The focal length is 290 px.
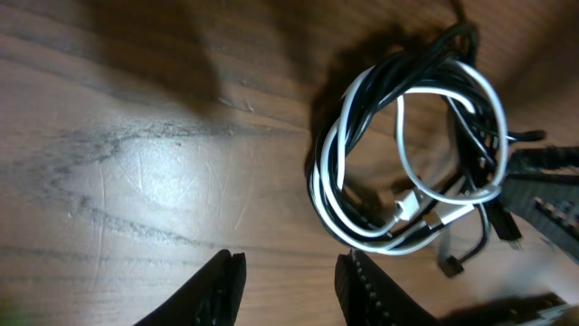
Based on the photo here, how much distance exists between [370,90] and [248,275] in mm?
129

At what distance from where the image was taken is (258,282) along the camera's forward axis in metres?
0.187

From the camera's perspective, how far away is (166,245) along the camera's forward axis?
145 mm

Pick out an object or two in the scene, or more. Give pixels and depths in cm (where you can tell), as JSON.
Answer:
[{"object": "small white plug", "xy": [412, 207], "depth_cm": 18.1}, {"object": "white cable", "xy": [401, 144]}]

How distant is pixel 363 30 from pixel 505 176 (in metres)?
0.115

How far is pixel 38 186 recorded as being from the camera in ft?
0.355

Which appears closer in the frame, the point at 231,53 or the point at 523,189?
the point at 231,53

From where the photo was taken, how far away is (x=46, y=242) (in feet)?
0.397

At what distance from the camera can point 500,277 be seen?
1.172 ft

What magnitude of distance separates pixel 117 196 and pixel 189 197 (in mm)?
29

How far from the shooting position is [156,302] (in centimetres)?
16.3

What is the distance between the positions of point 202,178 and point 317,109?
0.061 metres

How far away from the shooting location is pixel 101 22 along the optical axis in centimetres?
9.0

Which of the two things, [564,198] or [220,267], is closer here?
[220,267]

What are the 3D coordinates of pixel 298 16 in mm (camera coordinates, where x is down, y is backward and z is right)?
(-56, -111, 3)

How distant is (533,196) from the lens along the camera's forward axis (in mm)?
141

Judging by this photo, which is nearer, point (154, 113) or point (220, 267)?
point (220, 267)

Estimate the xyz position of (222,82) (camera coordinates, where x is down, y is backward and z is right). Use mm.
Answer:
(-31, -114, -27)
